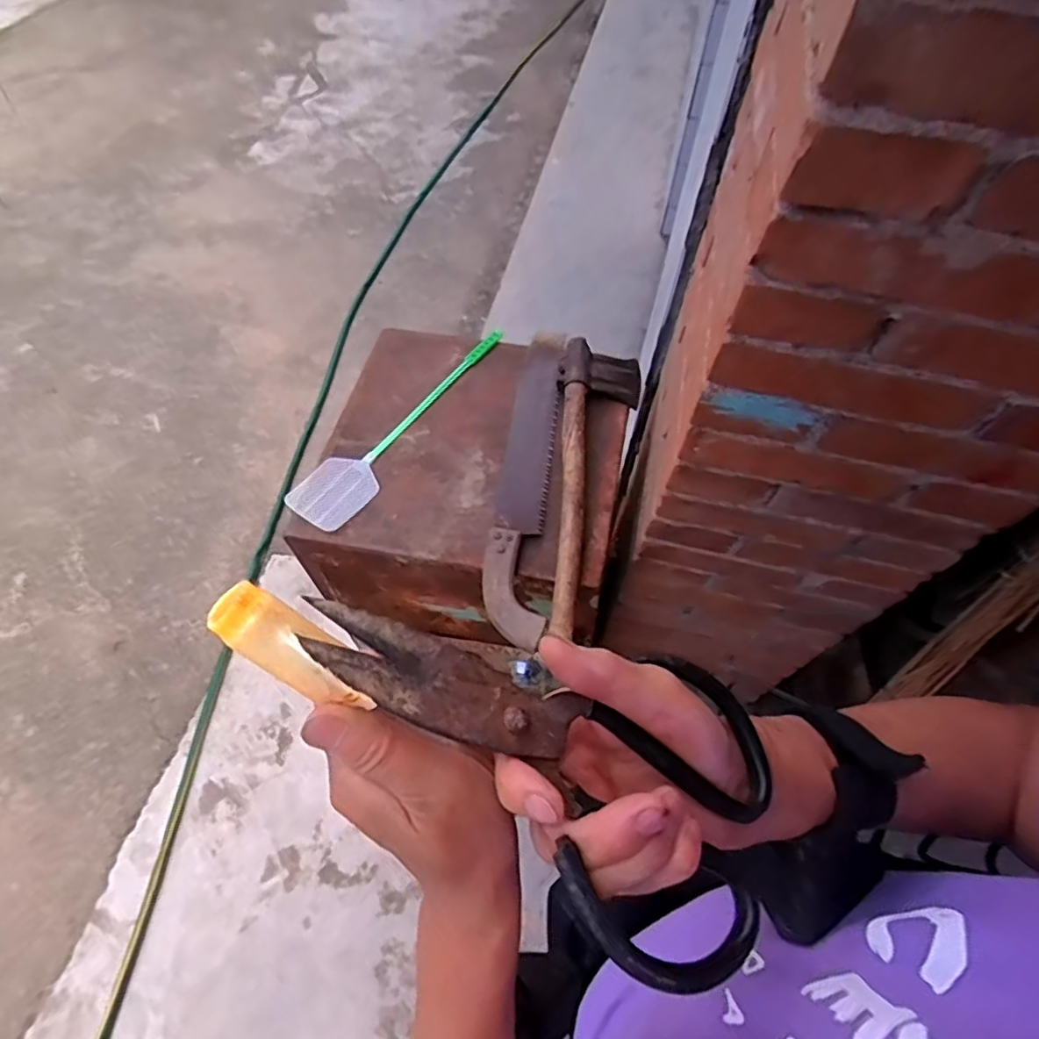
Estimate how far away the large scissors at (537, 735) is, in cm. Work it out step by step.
Edge pixels: (310, 597), (705, 992)
True size across the line of sight ≈ 21.3 cm
Size in pixels = √((705 − 310)² + (992 − 597)²) = 559 px
Focal length ≈ 610 px
Depth = focal length × true size ÷ size in pixels = 610 × 21.3 ÷ 559 = 23.2 cm
